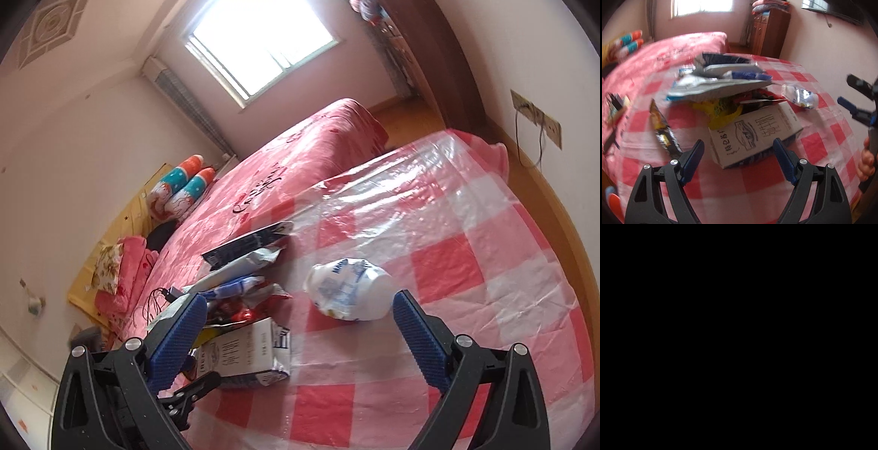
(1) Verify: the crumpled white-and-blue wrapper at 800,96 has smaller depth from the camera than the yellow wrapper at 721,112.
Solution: no
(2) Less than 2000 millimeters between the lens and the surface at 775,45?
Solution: yes
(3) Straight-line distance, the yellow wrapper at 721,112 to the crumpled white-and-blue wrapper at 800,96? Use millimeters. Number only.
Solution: 181
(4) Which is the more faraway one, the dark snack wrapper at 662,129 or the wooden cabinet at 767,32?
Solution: wooden cabinet
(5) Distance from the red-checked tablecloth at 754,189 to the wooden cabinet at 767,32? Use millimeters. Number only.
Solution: 1538
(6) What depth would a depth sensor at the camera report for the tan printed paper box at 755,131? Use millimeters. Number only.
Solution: 129
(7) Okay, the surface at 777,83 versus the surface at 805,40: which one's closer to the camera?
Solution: surface at 777,83
